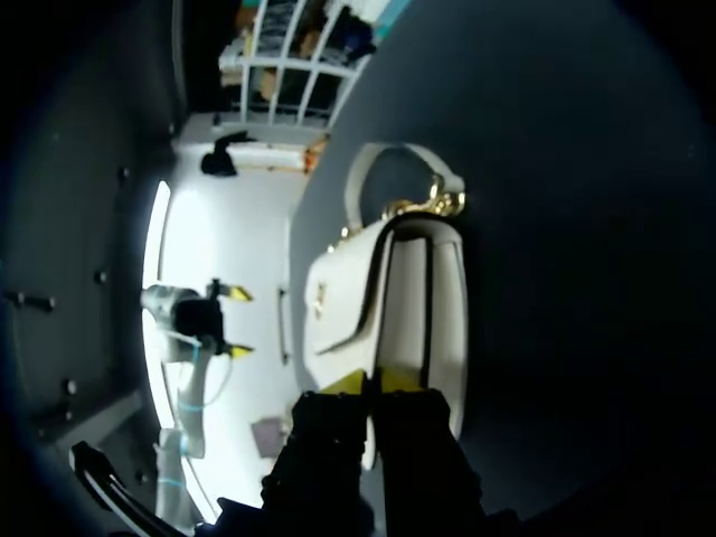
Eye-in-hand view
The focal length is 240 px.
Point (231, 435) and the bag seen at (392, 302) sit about 3.25 m from each other.
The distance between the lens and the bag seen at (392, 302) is 0.13 m.
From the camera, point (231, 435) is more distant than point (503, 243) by 1.99 m.
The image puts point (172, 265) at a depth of 2.14 m.
